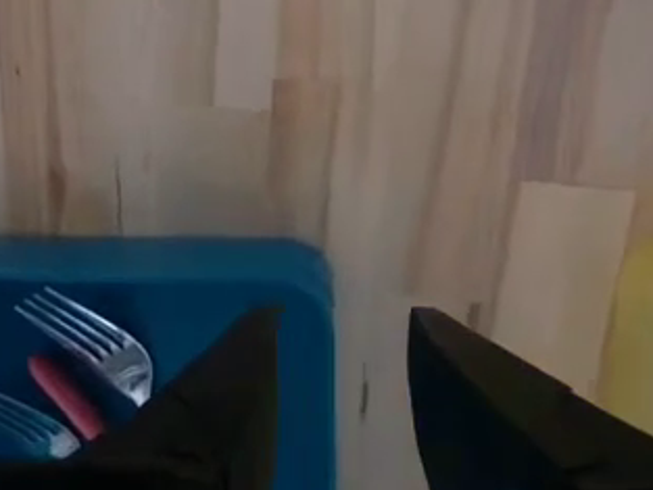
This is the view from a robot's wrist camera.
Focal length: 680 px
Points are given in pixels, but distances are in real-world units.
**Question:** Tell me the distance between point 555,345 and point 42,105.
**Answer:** Straight line: 228mm.

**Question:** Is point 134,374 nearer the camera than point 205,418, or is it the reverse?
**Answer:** That's point 205,418.

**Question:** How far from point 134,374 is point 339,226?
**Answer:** roughly 113mm

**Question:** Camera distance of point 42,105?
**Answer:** I'd say 268mm.

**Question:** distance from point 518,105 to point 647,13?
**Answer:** Around 52mm.

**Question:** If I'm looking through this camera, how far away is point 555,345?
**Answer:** Depth: 274mm.

